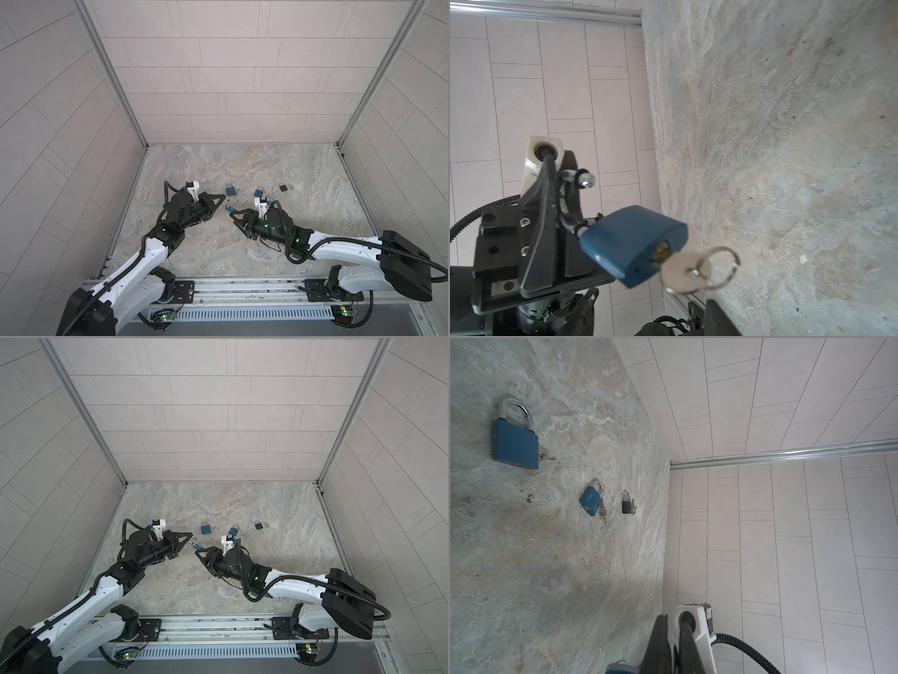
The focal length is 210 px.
Prompt: Given the surface at (746,191) and the surface at (662,53), return the one farther from the camera.
a. the surface at (746,191)
b. the surface at (662,53)
Response: b.

Prompt: Between the surface at (851,248) and the surface at (812,153), how much farther out is the latter?
a. 40 millimeters
b. 28 millimeters
Response: b.

Prompt: Is the surface at (626,81) or the surface at (867,271) the nearer one?
a. the surface at (626,81)
b. the surface at (867,271)
Response: b.

Prompt: distance the surface at (694,160) and the surface at (851,248)
a. 260 millimeters
b. 104 millimeters
c. 66 millimeters
d. 164 millimeters
Response: a.

Prompt: Estimate depth: the surface at (694,160).
a. 724 millimeters
b. 411 millimeters
c. 234 millimeters
Response: b.

Prompt: Q: distance between the surface at (746,191) and the surface at (867,271)?
a. 285 millimeters
b. 134 millimeters
Response: b.

Prompt: The surface at (626,81) from the surface at (812,153), distance?
a. 1229 millimeters
b. 605 millimeters
c. 2496 millimeters
d. 298 millimeters
Response: b.

